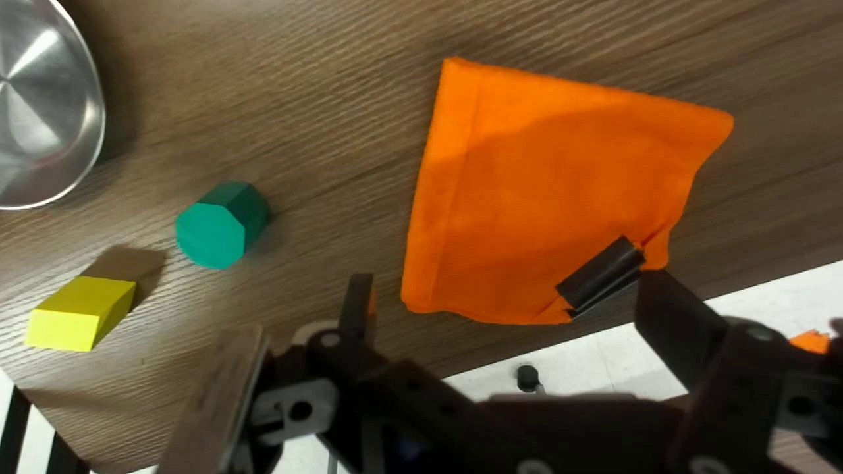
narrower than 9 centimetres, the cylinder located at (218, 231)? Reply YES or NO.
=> YES.
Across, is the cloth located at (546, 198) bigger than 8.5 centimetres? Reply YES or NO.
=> YES.
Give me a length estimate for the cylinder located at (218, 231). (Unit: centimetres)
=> 5.7 centimetres.
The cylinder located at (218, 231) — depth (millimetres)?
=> 262 millimetres.
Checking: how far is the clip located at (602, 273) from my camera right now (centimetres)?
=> 30.9 centimetres.
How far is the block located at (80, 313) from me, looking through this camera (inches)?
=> 11.1 inches.
